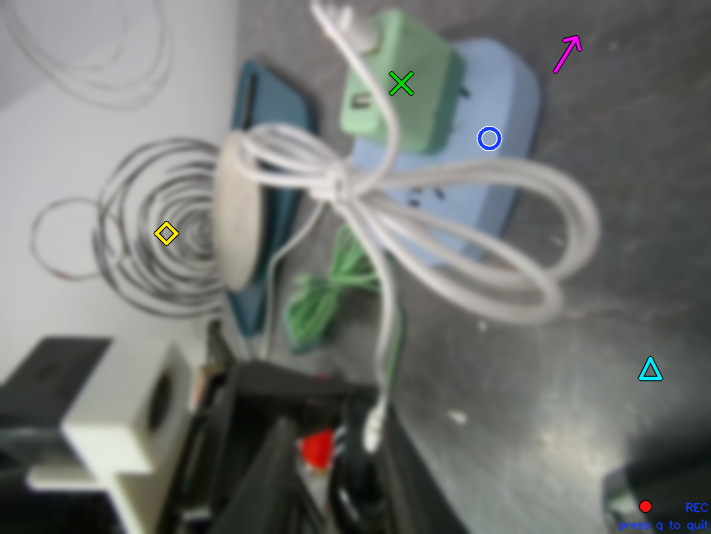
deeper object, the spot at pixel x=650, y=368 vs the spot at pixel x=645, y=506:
The spot at pixel x=650, y=368
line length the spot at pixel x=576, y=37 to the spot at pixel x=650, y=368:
13 cm
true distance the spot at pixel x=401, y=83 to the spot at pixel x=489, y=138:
4 cm
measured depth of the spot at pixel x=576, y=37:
13 cm
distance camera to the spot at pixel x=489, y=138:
13 cm
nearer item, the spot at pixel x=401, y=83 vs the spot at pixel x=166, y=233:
The spot at pixel x=401, y=83
